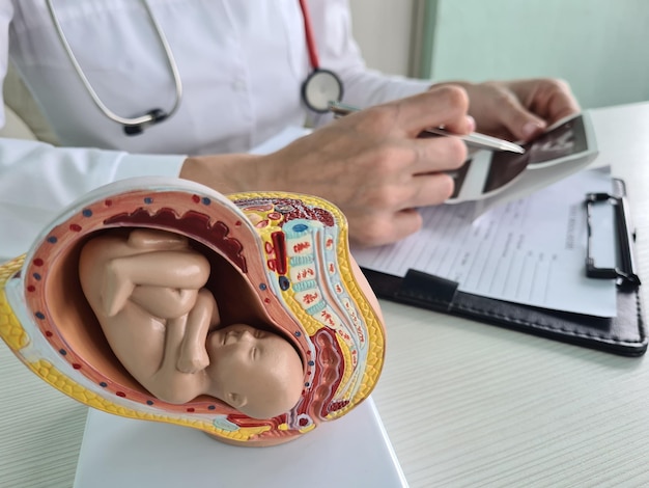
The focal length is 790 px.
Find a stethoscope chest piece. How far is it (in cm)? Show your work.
Pixel: (321, 89)
Endpoints: (310, 108), (333, 72)
Size in the image = √((333 - 310)² + (108 - 72)²) = 43 px
Physical size ≈ 4.4 cm
Depth = focal length × physical size / size in the image = 790 × 4.4 / 43 = 80.8 cm
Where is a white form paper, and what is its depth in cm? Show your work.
Pixel: (514, 248)
Endpoints: (353, 252), (614, 246)
Size in the image = √((614 - 353)² + (252 - 246)²) = 261 px
Physical size ≈ 19.9 cm
Depth = focal length × physical size / size in the image = 790 × 19.9 / 261 = 60.2 cm
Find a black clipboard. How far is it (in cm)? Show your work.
Pixel: (538, 318)
Endpoints: (376, 295), (640, 297)
Size in the image = √((640 - 376)² + (297 - 295)²) = 264 px
Physical size ≈ 18.0 cm
Depth = focal length × physical size / size in the image = 790 × 18.0 / 264 = 53.9 cm
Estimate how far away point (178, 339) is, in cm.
38.7
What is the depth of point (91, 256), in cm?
37.7
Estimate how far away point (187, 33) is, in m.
0.706
